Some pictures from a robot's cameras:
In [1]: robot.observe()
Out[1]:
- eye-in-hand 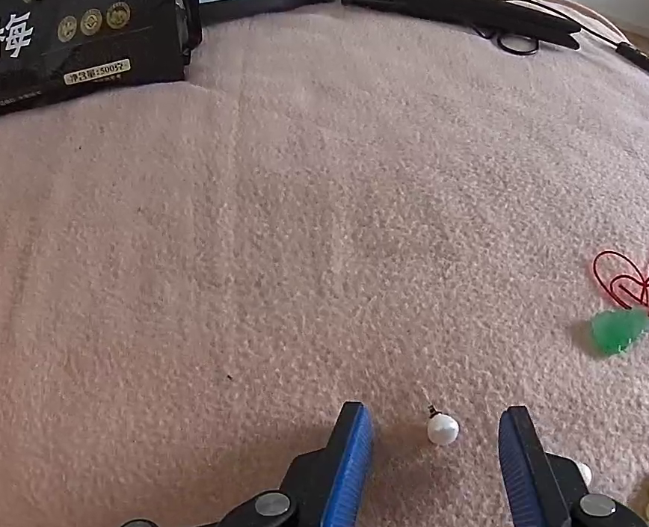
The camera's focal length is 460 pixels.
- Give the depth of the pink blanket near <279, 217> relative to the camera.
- about 0.183 m
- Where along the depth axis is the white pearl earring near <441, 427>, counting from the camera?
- about 0.119 m
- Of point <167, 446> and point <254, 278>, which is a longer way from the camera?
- point <254, 278>
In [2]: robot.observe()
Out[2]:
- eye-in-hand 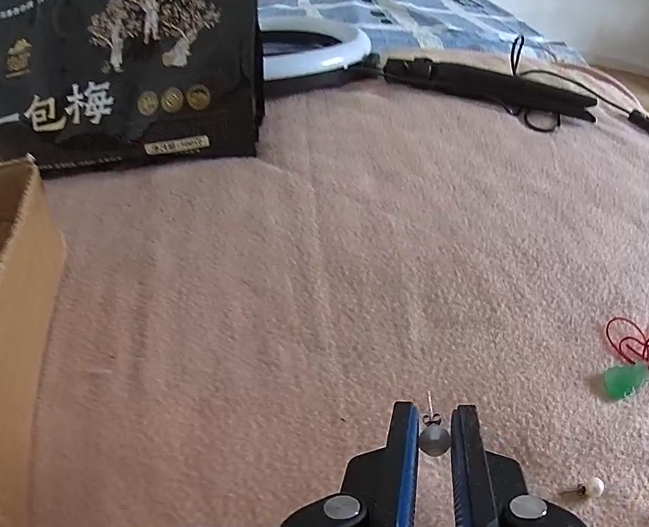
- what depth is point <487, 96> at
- about 0.401 m
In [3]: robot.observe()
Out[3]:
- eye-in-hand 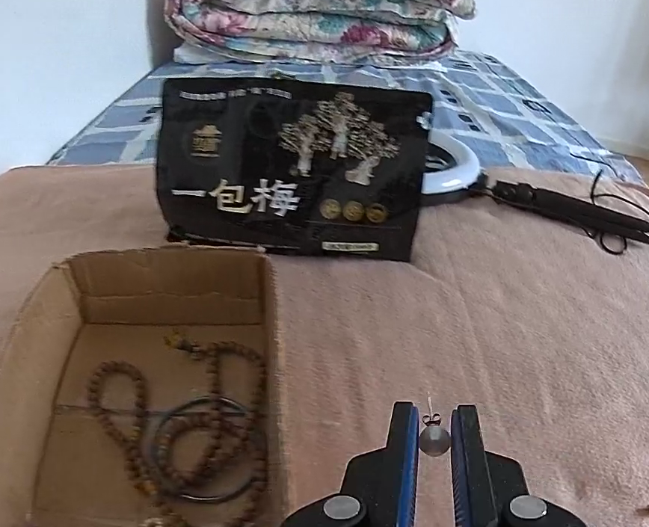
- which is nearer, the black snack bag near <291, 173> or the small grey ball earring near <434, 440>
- the small grey ball earring
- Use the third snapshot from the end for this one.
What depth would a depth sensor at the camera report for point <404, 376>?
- about 0.136 m
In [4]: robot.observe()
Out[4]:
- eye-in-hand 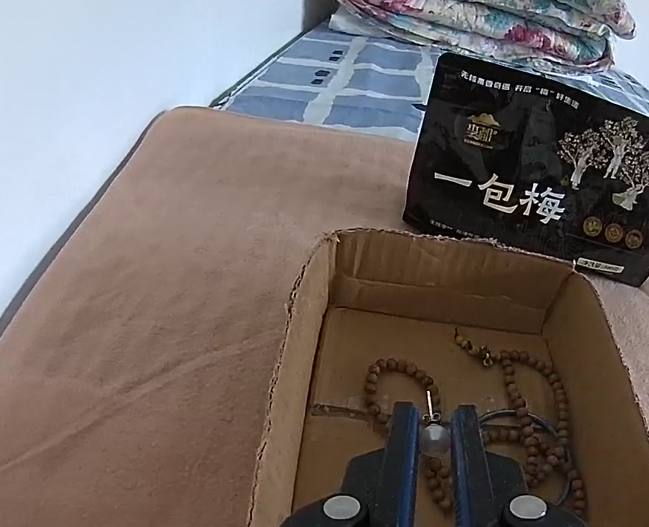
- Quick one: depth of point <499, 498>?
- about 0.075 m
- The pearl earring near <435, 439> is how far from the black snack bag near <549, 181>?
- about 0.292 m
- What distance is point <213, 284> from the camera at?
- about 0.323 m
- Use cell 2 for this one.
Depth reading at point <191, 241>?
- about 0.260 m
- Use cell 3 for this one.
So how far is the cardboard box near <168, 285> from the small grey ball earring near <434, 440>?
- about 0.254 m
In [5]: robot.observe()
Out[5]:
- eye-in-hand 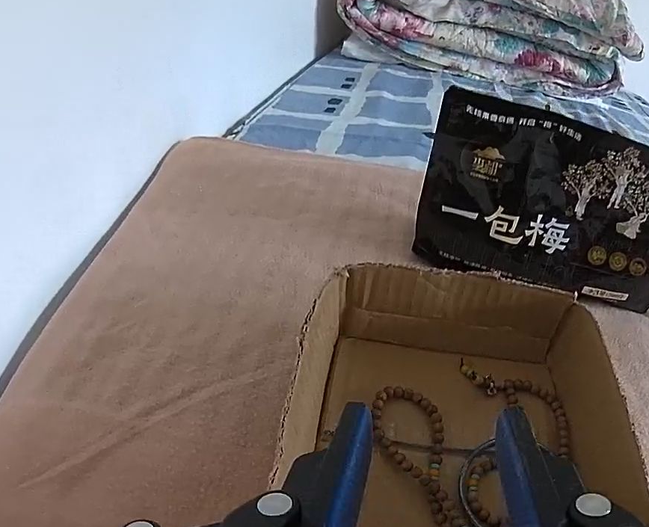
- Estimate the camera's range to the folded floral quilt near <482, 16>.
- about 0.924 m
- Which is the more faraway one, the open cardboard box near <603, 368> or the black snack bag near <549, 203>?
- the black snack bag
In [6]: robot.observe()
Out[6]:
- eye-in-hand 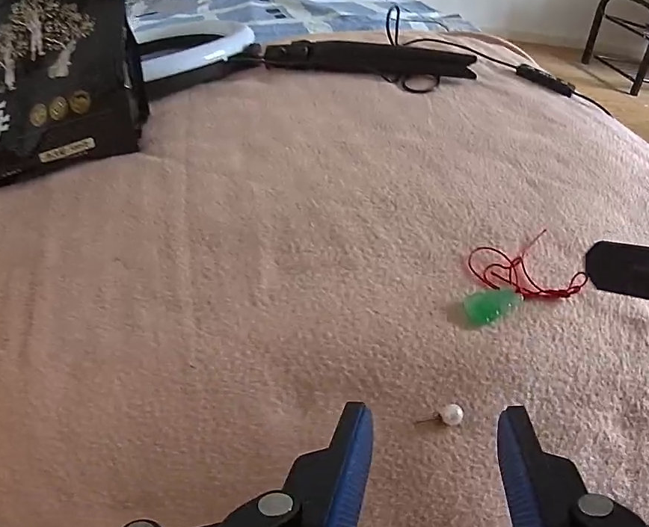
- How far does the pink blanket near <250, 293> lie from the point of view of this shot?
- about 0.219 m
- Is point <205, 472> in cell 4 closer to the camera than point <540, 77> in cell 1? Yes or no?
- yes
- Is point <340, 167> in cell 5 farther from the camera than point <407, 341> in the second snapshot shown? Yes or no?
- yes
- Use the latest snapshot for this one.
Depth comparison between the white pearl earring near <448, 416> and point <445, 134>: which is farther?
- point <445, 134>
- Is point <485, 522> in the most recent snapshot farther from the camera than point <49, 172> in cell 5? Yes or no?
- no
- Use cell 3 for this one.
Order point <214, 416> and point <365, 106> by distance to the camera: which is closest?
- point <214, 416>
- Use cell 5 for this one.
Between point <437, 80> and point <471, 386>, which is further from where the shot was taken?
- point <437, 80>
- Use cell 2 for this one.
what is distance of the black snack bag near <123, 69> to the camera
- about 0.283 m
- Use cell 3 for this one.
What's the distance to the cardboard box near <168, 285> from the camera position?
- about 0.322 m
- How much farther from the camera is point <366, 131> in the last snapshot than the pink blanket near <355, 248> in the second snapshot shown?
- 0.088 m
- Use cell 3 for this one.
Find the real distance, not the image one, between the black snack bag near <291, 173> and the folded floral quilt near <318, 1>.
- about 0.807 m
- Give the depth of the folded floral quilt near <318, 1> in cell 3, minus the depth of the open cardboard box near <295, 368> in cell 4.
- 0.758 m
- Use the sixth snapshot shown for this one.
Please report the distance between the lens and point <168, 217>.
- about 0.262 m
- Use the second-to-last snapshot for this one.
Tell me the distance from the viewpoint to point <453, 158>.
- about 0.352 m
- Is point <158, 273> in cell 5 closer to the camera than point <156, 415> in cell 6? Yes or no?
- no
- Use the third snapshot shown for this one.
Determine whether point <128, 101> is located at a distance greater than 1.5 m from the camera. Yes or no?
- no
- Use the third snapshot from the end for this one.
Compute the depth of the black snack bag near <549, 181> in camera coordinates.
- about 0.336 m
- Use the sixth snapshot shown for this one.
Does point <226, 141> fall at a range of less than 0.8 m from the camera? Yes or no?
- yes
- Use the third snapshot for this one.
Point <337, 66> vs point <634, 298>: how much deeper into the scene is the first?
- about 0.677 m
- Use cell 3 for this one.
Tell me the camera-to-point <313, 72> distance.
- about 1.002 m
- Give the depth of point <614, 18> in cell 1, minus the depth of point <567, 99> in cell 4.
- 1.202 m
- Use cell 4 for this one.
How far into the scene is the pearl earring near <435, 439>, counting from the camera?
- about 0.115 m
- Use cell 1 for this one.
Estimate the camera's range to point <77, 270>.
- about 0.165 m
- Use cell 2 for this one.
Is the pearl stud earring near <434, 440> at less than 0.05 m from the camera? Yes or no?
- no
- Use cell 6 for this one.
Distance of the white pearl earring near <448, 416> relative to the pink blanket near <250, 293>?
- about 0.108 m
